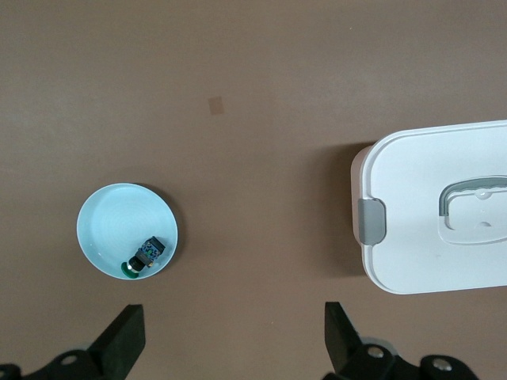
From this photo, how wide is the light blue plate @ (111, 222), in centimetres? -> It's about 18.7 centimetres across.
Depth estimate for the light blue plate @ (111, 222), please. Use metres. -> About 0.577 metres from the camera.
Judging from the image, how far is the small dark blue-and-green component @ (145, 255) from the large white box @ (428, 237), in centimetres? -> 46.5 centimetres or so.
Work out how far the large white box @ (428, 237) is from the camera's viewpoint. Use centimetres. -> 43.1 centimetres.
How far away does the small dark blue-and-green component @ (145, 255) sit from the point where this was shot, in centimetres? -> Somewhere near 55.7 centimetres.
